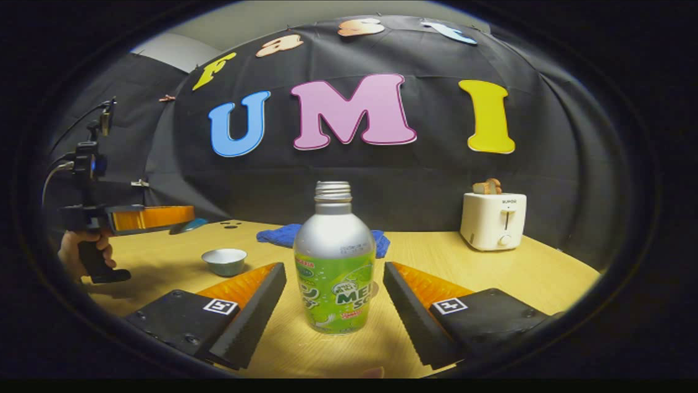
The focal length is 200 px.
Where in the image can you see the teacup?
(223, 261)

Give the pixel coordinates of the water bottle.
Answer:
(335, 264)

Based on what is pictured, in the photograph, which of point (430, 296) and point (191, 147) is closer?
point (430, 296)

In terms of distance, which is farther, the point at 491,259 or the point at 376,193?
the point at 376,193

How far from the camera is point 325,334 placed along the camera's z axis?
164mm

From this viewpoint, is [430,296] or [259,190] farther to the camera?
[259,190]

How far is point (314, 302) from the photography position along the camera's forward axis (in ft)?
0.507

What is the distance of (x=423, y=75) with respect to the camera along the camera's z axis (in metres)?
0.453

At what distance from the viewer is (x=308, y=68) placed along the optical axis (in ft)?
1.581

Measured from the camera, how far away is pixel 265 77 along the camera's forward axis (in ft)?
1.644

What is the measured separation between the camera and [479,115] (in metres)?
0.453

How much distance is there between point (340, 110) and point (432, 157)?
297mm

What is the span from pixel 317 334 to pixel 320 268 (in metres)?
0.109

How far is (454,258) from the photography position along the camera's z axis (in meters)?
0.360

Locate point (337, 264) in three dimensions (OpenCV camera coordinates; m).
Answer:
(-0.008, 0.059, 0.143)

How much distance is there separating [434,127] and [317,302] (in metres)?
0.539

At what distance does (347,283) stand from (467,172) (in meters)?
0.523

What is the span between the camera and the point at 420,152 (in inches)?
20.15

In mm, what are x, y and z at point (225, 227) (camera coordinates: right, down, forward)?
(-421, 124, 575)
